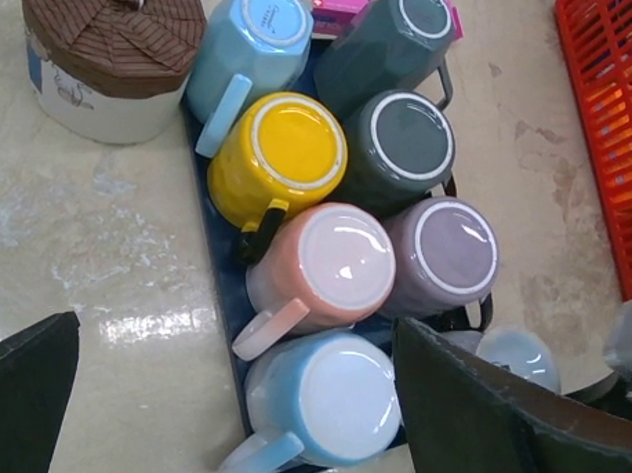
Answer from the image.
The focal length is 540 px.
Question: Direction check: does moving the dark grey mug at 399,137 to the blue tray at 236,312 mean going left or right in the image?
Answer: left

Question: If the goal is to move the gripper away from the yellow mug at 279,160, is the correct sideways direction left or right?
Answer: left

